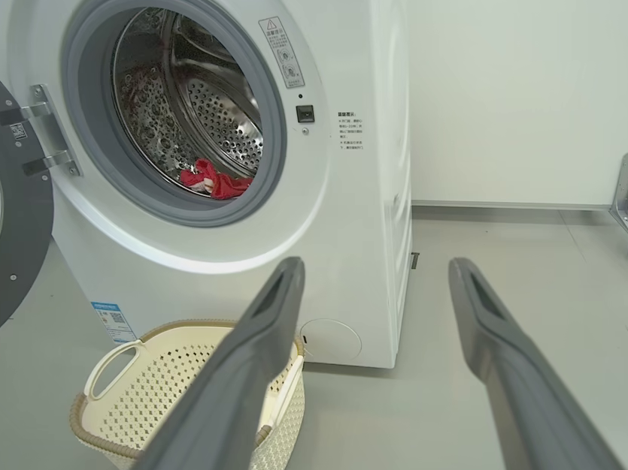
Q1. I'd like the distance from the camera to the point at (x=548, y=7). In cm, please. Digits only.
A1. 79.0

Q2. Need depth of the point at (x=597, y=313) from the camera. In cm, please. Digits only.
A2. 71.5

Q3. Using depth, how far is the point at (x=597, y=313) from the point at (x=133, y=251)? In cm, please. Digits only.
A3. 91.3

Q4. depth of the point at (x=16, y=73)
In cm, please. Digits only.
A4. 56.7

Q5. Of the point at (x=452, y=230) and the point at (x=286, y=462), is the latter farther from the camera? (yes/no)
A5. No.

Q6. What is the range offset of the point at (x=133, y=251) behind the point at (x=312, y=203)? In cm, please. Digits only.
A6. 12.0

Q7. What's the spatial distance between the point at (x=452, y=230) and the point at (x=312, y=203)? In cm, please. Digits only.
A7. 72.2

